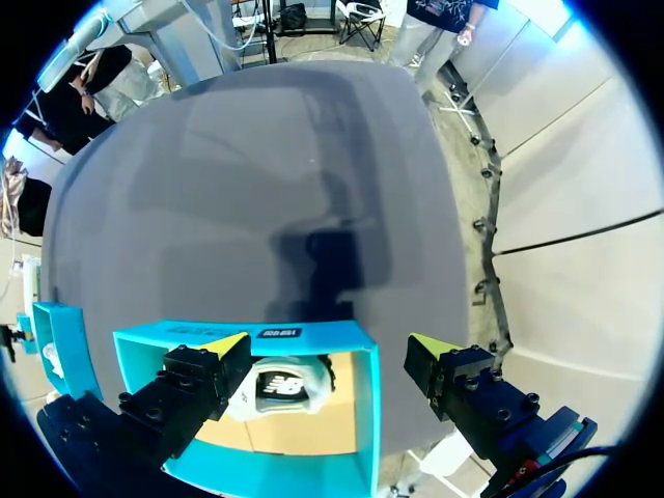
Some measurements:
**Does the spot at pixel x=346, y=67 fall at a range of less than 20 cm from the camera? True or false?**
false

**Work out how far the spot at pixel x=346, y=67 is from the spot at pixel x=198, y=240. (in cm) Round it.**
55 cm

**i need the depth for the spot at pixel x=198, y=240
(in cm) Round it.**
35 cm

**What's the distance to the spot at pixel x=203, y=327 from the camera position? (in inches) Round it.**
12 in

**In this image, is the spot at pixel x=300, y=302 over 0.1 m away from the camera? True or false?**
true

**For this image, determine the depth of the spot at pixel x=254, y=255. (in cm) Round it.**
35 cm

